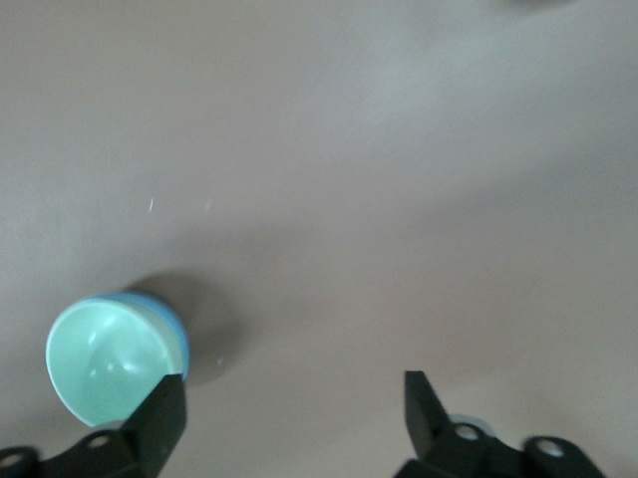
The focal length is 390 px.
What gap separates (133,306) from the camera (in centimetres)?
34.1

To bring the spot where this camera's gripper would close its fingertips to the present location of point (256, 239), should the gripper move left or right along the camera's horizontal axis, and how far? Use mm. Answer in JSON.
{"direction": "left", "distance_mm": 56}

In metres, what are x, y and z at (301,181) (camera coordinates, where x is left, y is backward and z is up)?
(0.020, -0.390, 0.059)

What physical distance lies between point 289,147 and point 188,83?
11.3 cm

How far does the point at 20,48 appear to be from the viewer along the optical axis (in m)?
0.354

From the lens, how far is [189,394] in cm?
42.3

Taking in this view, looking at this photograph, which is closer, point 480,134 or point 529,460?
point 529,460

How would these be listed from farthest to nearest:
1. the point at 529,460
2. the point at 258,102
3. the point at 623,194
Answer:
the point at 623,194
the point at 258,102
the point at 529,460

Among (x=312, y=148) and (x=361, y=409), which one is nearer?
(x=312, y=148)

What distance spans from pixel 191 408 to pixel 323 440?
6.09 inches

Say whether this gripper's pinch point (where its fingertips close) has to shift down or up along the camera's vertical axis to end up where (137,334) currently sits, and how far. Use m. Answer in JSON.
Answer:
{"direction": "down", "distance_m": 0.032}

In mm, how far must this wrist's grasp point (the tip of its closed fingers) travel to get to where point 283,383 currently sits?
288

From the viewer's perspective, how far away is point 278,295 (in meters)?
0.412

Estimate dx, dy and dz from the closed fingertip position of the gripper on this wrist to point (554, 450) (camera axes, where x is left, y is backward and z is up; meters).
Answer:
(-0.068, 0.070, 0.008)

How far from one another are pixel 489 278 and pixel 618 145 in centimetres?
18.8

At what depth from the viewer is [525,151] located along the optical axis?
39.3 cm

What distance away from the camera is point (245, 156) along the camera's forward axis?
383mm

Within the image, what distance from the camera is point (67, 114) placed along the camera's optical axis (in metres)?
0.366

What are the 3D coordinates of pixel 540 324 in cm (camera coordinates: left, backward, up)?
(-24.7, -43.1, -9.4)

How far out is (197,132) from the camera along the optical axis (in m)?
0.377

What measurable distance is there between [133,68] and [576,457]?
42.1 centimetres

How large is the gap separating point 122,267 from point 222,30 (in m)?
0.256

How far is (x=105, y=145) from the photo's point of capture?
37.4cm

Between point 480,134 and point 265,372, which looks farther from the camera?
point 265,372

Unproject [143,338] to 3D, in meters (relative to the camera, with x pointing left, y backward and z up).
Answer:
(0.175, -0.376, -0.096)

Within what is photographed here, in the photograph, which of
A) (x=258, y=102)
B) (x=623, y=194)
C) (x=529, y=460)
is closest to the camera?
(x=529, y=460)

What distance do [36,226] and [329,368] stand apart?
1.107ft
